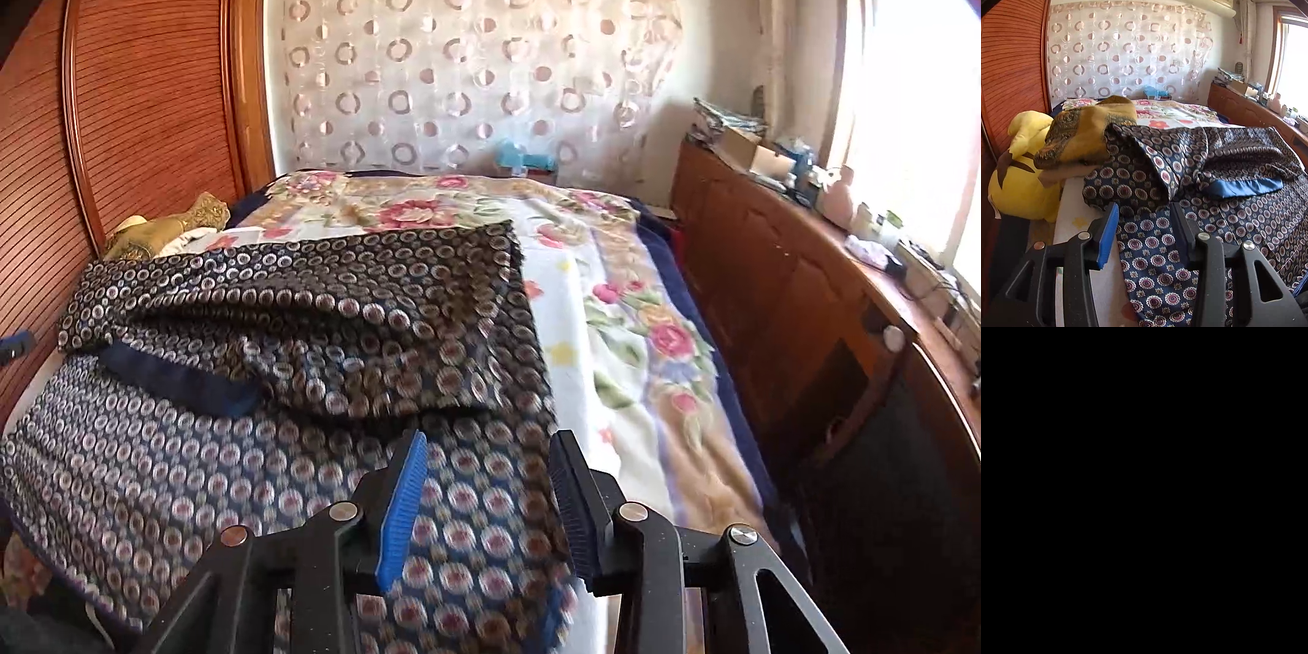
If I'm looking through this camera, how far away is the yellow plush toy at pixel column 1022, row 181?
Approx. 28.8 cm.
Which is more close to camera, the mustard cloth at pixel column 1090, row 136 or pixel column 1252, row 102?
The mustard cloth at pixel column 1090, row 136.
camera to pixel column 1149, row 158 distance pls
Approx. 16.4 cm.
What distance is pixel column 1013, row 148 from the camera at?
Approx. 29.0 cm.
